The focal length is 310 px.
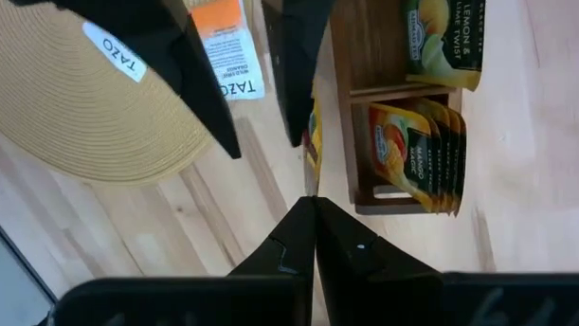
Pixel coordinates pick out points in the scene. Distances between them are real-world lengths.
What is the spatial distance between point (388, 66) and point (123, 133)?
0.860 feet

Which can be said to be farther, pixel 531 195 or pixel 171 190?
pixel 171 190

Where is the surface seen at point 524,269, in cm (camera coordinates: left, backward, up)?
(-22.1, -28.9, -10.0)

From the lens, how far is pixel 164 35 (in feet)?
0.274

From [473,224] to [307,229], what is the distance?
0.862 ft

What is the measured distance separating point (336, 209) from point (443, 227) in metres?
0.239

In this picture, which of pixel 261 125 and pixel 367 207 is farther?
pixel 261 125

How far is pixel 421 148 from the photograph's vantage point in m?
0.194

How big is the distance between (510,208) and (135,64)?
1.179 feet

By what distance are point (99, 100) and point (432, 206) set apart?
12.42 inches

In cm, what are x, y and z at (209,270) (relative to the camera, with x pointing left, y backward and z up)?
(9.6, -37.2, -12.9)

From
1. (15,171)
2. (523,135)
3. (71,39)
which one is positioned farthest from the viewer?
(15,171)

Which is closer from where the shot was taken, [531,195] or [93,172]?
[531,195]

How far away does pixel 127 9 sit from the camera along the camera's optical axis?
72 millimetres

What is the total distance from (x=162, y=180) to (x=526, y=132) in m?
0.339

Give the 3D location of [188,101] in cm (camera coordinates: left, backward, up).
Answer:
(3.2, -9.9, 1.9)

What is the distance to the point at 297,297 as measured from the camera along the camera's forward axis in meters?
0.034

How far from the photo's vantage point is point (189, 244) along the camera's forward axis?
362mm

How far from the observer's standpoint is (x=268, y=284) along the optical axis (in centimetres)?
3.6

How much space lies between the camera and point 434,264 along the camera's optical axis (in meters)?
0.307

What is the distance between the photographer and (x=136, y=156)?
12.76 inches

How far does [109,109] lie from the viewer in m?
0.308

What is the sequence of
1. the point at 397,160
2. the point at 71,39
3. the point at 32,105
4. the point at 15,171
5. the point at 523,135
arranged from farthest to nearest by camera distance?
the point at 15,171, the point at 32,105, the point at 71,39, the point at 523,135, the point at 397,160
